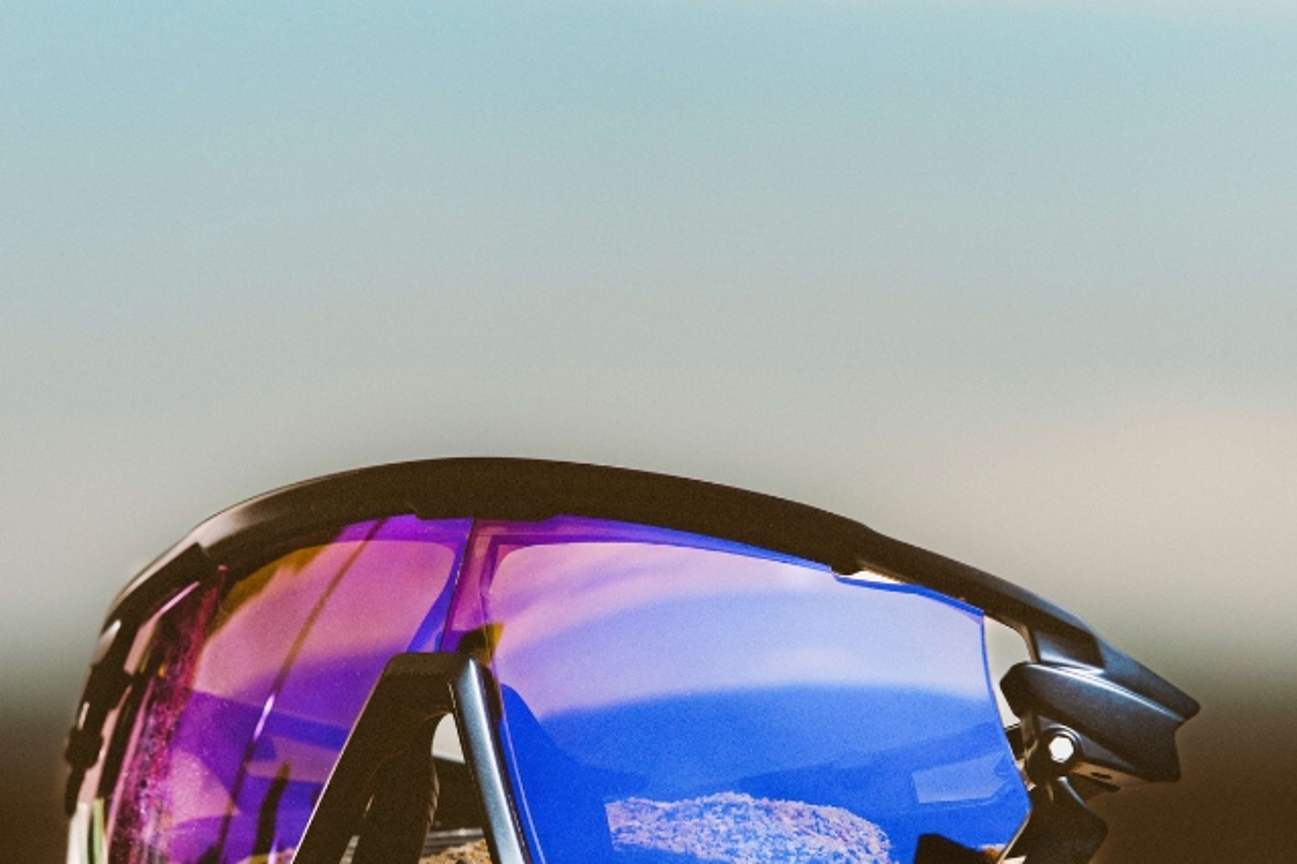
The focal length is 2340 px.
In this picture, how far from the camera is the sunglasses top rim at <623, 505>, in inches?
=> 11.3 in
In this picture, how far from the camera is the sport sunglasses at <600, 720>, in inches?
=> 11.3 in
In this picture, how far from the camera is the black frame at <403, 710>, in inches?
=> 11.5 in
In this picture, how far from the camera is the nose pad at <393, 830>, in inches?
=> 11.7 in
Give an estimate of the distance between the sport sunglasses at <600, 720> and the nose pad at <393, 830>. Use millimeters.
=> 31 mm
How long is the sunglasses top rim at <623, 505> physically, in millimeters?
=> 131 mm
